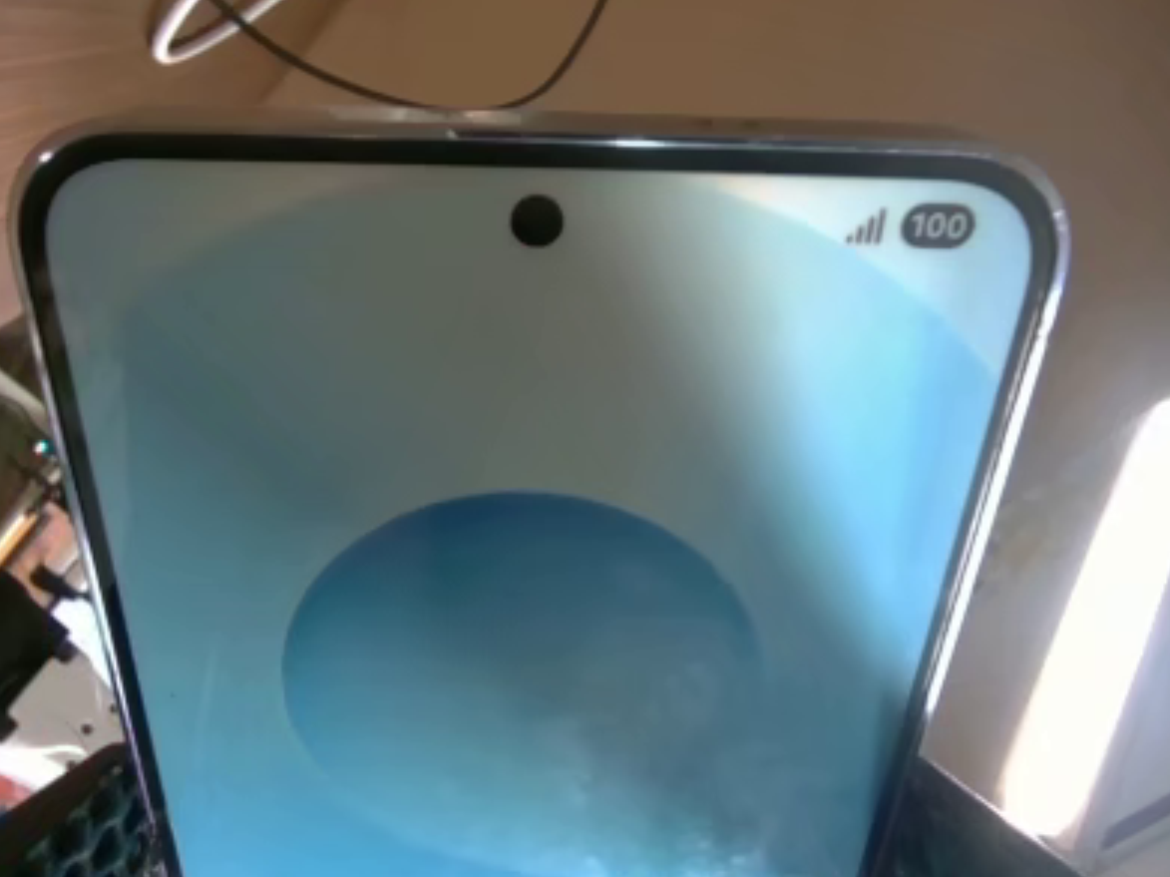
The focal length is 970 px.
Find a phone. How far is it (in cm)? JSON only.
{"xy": [537, 402], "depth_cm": 7.1}
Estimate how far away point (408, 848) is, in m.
0.090
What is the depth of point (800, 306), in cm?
6.7
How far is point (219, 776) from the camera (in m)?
0.086
